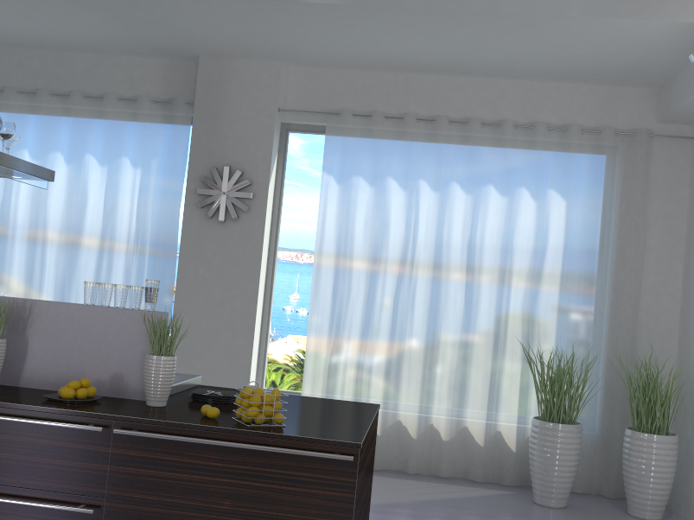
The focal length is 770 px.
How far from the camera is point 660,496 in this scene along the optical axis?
225 inches

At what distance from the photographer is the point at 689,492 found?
5880 millimetres

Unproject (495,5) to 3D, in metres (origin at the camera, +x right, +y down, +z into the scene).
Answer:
(0.85, -1.45, 4.39)

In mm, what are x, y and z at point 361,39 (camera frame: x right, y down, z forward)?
(116, -1743, 6062)

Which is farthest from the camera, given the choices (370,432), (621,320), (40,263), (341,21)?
(40,263)

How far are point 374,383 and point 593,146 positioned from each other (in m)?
2.79

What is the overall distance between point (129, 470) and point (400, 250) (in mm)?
3742

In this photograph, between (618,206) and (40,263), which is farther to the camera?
(40,263)

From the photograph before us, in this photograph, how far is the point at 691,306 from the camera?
620 cm

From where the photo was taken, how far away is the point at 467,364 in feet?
21.7

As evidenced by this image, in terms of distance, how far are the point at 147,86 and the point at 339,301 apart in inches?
105

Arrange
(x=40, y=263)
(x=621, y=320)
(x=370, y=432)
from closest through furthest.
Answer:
(x=370, y=432) → (x=621, y=320) → (x=40, y=263)

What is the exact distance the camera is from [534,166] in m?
6.58

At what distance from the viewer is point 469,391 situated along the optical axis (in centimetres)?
660

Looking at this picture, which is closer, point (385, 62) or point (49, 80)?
point (385, 62)

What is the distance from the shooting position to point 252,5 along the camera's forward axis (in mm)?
5561

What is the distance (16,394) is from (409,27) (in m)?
3.73

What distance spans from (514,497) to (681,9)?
3.81 meters

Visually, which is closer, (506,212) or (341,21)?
(341,21)

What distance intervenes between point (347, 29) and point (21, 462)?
12.9ft

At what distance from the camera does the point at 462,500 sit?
583 cm

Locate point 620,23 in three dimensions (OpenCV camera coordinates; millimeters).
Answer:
(1870, -1618, 5252)

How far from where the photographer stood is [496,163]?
21.8 feet
